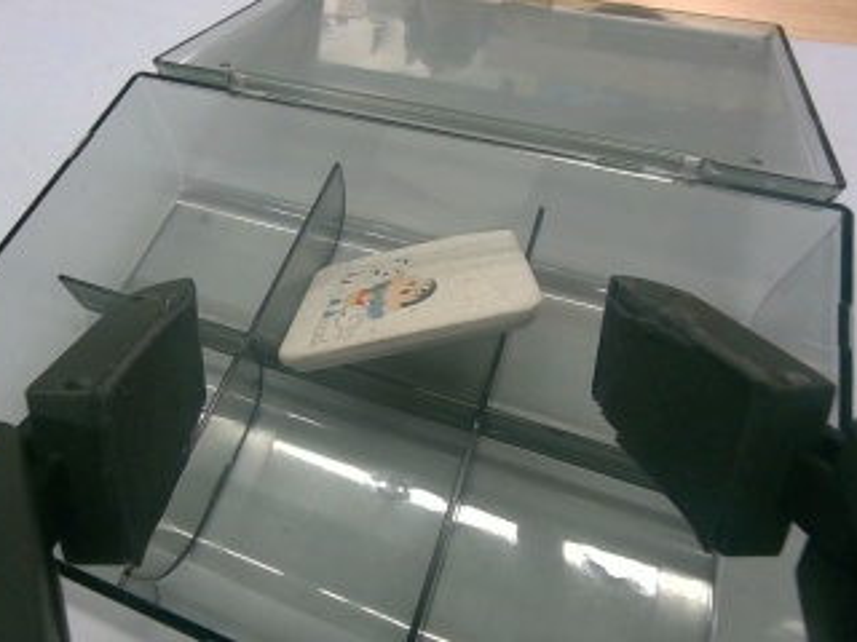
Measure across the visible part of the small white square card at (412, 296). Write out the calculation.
Real size ≈ 5.5 cm
Edge pixels: (294, 322), (530, 272)
Size in the image = sqrt((530 - 294)^2 + (322 - 272)^2) = 241 px
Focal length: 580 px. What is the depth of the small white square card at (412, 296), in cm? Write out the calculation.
Depth = focal length * real size / size in the image = 580 * 5.5 / 241 = 13.2 cm
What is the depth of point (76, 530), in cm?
7.1
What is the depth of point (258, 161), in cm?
18.4
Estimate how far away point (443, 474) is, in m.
0.148
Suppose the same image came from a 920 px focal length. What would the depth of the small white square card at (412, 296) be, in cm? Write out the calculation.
Depth = focal length * real size / size in the image = 920 * 5.5 / 241 = 21.0 cm
